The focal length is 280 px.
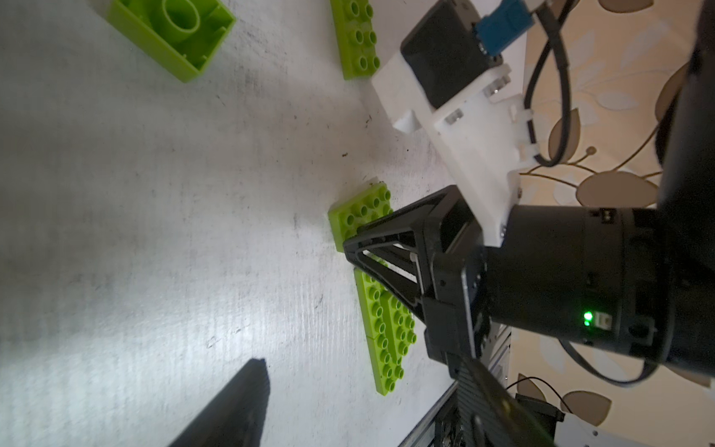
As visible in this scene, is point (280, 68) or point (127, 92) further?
point (280, 68)

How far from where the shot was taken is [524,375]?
0.678m

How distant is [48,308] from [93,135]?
0.207ft

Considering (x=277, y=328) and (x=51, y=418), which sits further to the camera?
(x=277, y=328)

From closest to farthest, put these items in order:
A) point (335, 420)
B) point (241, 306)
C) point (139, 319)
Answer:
1. point (139, 319)
2. point (241, 306)
3. point (335, 420)

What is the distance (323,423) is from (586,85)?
0.743 meters

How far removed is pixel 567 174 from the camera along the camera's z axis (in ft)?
1.979

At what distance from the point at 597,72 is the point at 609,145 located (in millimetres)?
144

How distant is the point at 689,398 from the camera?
507 mm

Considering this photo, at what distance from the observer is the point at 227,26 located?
122mm

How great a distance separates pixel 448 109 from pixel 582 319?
0.340 feet

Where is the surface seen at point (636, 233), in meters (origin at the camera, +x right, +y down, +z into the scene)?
(0.116, 0.004, 0.114)

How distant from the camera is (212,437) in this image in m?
0.065

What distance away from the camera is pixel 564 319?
0.411 ft

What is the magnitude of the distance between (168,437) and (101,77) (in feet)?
0.511

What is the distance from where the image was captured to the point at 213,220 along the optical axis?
0.484ft

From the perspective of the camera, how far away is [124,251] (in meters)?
0.123

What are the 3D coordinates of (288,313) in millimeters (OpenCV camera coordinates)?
(-46, 55, 189)

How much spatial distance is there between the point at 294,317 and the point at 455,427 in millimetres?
347

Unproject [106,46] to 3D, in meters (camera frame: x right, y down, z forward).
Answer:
(-0.099, -0.066, 0.111)

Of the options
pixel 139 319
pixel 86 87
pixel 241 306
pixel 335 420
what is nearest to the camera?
pixel 86 87

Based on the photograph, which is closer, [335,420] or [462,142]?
[462,142]

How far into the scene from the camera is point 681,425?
51.6 cm
